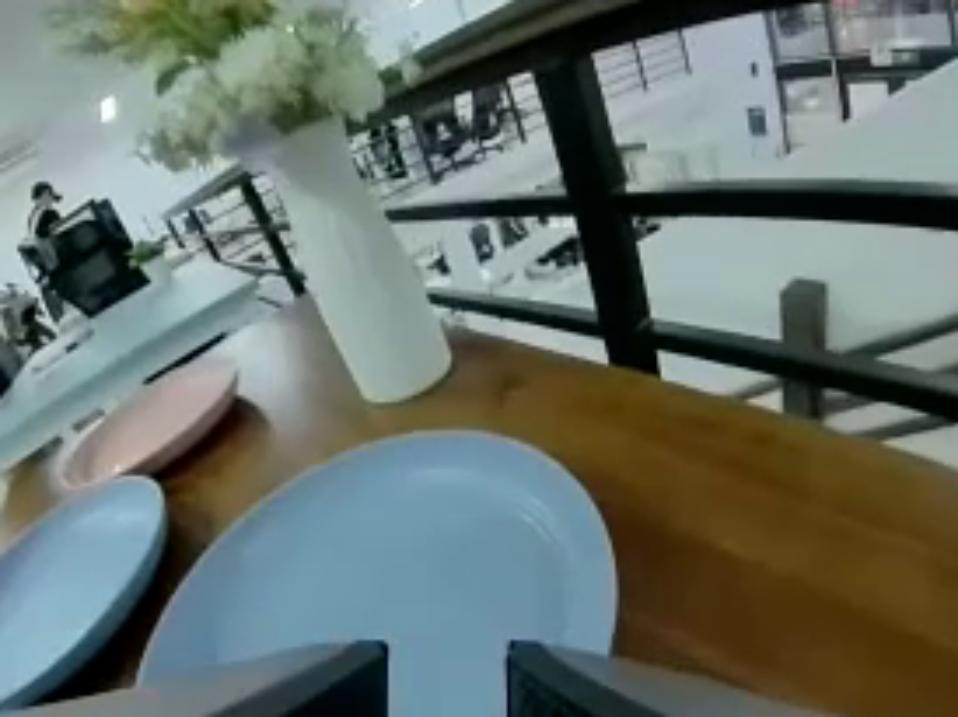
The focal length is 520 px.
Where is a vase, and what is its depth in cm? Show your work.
Position in the image: (365, 288)
Endpoints: (308, 282), (396, 238)
Size in the image = sqrt((396 - 308)^2 + (282 - 238)^2) = 98 px
True size ≈ 8.2 cm
Distance from the camera = focal length * true size / size in the image = 520 * 8.2 / 98 = 43.5 cm
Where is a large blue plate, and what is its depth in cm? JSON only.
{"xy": [445, 550], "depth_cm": 26.3}
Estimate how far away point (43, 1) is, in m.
2.781
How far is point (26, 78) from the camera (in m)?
3.039
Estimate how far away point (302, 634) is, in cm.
24.6
